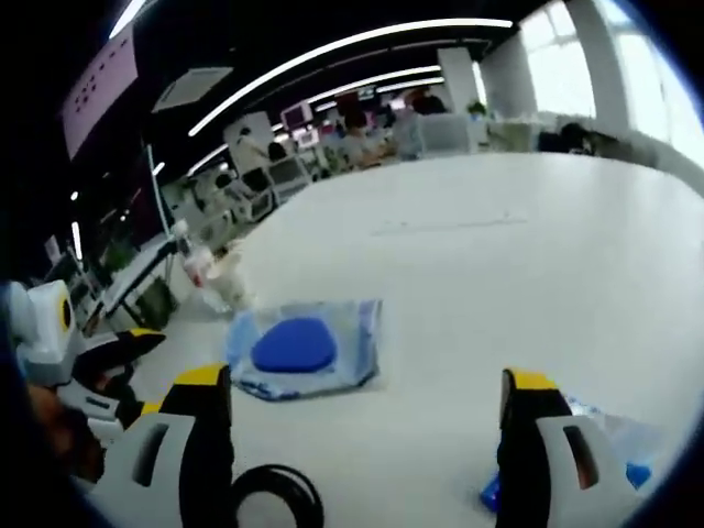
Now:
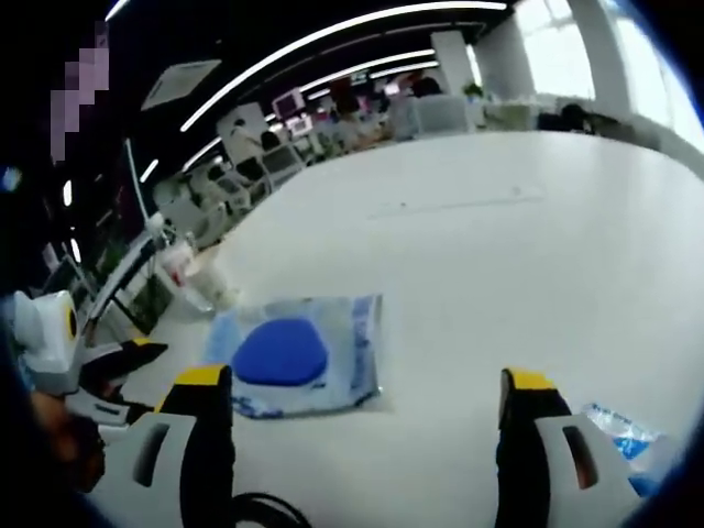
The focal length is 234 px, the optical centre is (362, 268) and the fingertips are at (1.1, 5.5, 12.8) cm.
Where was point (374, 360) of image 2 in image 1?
[375, 349]
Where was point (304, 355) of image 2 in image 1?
[316, 348]
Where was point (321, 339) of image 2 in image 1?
[332, 335]
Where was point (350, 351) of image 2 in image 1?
[356, 344]
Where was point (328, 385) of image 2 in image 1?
[337, 371]
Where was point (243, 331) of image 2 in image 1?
[261, 329]
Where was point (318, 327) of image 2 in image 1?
[329, 325]
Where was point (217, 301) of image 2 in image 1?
[235, 303]
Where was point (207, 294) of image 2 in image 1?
[226, 296]
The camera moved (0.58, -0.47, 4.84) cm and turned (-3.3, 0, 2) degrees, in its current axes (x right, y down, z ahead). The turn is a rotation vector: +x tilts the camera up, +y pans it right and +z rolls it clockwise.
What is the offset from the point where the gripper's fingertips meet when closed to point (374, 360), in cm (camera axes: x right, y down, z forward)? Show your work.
In image 1: (375, 349)
Lens distortion: too large to triangulate
Depth ≈ 15.2 cm
Right of the camera ≈ 0.8 cm
Down from the camera ≈ 6.3 cm
Offset = (right, down, depth) - fingertips = (0.8, 6.3, 15.2) - (1.1, 5.5, 12.8) = (-0.3, 0.8, 2.4) cm
Would the fingertips close on that exact spot? no
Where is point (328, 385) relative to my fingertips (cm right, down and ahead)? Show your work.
In image 1: (337, 371)
Lens distortion: too large to triangulate
Depth ≈ 16.6 cm
Right of the camera ≈ -2.7 cm
Down from the camera ≈ 9.2 cm
Offset = (right, down, depth) - fingertips = (-2.7, 9.2, 16.6) - (1.1, 5.5, 12.8) = (-3.8, 3.7, 3.8) cm
Would the fingertips close on that exact spot? no
